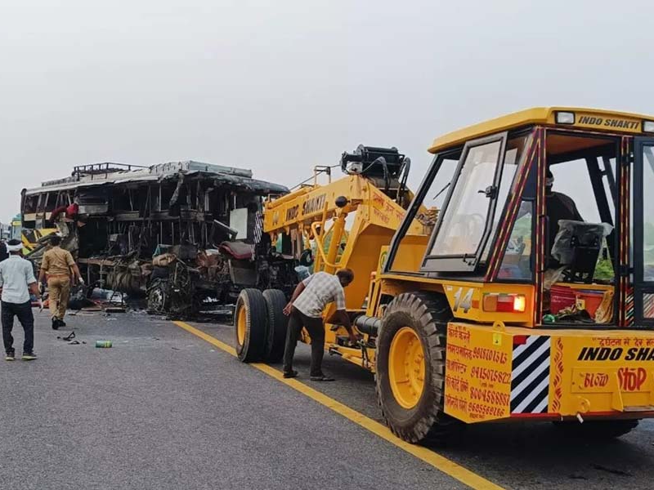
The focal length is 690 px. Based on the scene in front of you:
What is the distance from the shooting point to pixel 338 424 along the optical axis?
6328 mm

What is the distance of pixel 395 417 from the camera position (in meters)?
5.85

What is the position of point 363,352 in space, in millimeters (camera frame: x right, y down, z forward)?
(386, 1142, 7300)

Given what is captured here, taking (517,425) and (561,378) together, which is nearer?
(561,378)

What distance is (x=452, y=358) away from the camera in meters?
5.07

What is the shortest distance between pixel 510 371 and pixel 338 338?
408cm

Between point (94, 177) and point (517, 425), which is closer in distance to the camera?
point (517, 425)

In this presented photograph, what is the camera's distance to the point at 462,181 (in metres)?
5.65

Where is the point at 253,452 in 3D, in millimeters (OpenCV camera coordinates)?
(-572, 1627, 5351)

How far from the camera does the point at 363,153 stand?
8.26 meters

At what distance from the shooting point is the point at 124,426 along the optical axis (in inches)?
238

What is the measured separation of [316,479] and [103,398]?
130 inches

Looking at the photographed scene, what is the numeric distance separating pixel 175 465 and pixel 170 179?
12.4 metres

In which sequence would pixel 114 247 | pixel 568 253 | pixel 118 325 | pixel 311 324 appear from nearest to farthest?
pixel 568 253 < pixel 311 324 < pixel 118 325 < pixel 114 247

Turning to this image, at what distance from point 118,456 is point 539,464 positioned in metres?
3.23

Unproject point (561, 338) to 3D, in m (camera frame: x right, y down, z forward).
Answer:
(1.57, 0.63, 4.65)

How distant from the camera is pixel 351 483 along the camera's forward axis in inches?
185

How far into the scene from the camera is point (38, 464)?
497 cm

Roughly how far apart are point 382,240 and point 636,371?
4050mm

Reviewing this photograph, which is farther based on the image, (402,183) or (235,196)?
(235,196)

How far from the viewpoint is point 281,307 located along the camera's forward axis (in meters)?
9.69

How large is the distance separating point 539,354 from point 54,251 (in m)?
11.0

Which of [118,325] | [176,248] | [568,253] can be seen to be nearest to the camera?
[568,253]
